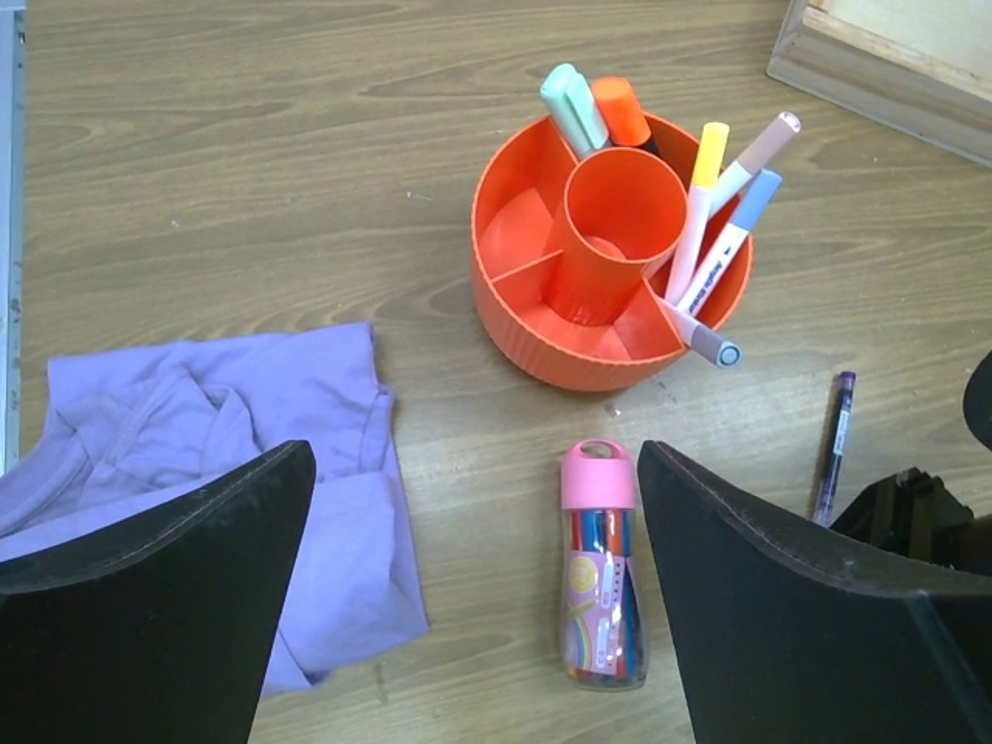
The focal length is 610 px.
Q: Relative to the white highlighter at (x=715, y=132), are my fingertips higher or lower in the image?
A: lower
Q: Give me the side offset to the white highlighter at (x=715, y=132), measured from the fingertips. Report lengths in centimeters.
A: right: 11.1 centimeters
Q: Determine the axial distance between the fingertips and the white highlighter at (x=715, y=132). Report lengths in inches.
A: around 7.9 inches
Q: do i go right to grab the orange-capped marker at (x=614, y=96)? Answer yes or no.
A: yes
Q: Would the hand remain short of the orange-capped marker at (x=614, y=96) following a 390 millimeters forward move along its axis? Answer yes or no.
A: no
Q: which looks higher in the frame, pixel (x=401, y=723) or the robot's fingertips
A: the robot's fingertips
